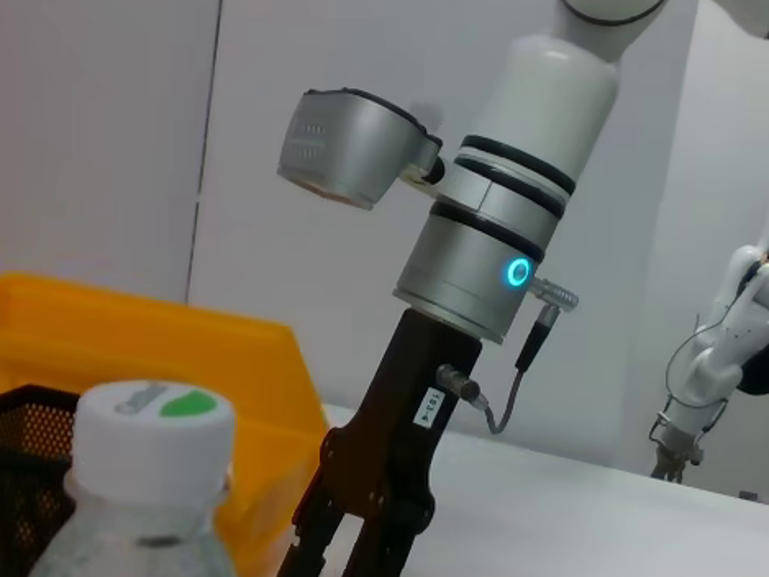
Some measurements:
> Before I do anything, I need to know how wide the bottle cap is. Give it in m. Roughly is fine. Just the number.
0.03
